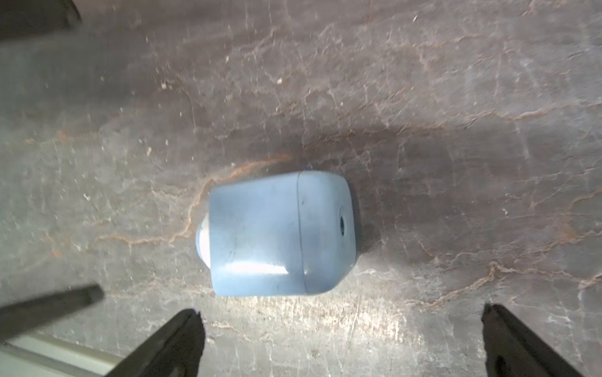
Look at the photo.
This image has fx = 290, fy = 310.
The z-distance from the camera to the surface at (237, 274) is 14.9 centimetres.
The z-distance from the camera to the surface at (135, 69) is 28.1 centimetres.
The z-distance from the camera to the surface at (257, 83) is 23.6 centimetres.
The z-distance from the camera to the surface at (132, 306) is 26.9 centimetres.
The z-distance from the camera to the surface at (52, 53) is 31.9 centimetres.
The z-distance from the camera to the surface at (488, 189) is 17.4 centimetres.
